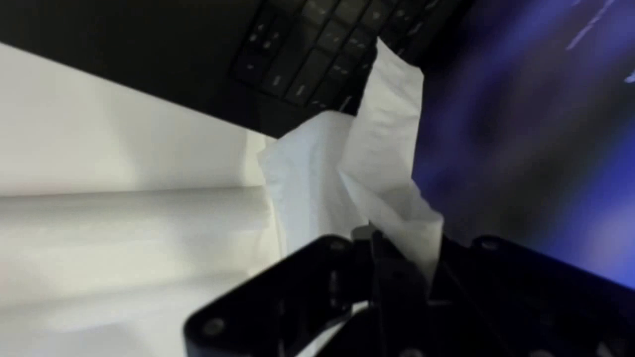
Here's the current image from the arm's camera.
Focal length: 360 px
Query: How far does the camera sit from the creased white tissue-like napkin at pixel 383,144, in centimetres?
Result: Somewhere near 15.6 centimetres.
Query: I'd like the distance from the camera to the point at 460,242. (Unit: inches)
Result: I'd estimate 9.3 inches.
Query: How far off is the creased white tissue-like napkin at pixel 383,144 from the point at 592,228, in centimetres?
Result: Estimated: 12.4 centimetres.
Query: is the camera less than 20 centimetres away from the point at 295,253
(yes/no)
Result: yes
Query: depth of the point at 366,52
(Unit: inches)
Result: 9.4 inches, roughly.
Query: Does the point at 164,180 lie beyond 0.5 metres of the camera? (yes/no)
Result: no
